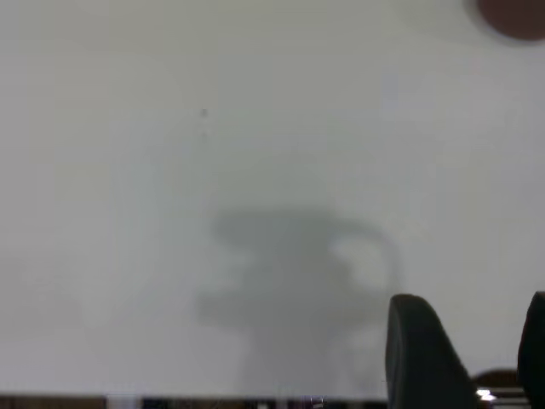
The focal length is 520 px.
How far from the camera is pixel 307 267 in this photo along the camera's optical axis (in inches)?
16.85

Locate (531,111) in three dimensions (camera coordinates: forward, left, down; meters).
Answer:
(0.420, -0.202, -0.079)

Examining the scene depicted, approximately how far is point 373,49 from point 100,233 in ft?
0.912

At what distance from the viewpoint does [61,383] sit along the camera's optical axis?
0.443 metres

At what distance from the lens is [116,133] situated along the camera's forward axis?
45.4cm

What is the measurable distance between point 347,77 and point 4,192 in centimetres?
31.3

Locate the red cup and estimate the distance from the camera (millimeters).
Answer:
(514, 18), 417 millimeters

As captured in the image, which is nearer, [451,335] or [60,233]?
[451,335]

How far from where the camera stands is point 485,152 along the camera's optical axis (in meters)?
0.421

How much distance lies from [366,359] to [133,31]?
342 millimetres

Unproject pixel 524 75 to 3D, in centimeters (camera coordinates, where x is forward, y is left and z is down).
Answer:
(42.3, -19.8, -10.9)

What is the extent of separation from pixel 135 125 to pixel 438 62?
0.260m

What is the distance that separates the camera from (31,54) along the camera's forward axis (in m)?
0.469

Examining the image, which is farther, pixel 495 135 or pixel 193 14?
pixel 193 14

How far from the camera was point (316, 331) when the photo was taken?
0.424 m

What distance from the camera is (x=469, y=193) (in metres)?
0.419

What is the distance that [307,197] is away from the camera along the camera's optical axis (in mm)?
432
